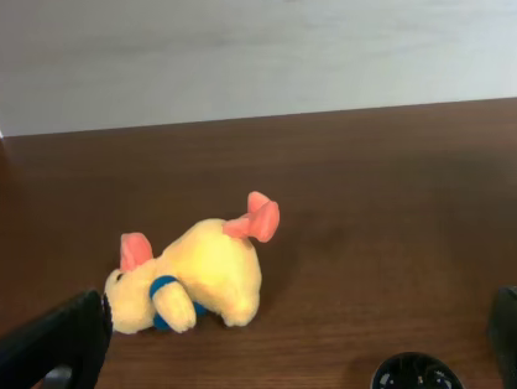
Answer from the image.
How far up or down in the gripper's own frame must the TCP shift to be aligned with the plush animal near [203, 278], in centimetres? down 12.2 centimetres
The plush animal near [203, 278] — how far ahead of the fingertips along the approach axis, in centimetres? 14.9 centimetres
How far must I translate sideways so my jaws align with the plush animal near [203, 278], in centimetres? left 6.9 centimetres
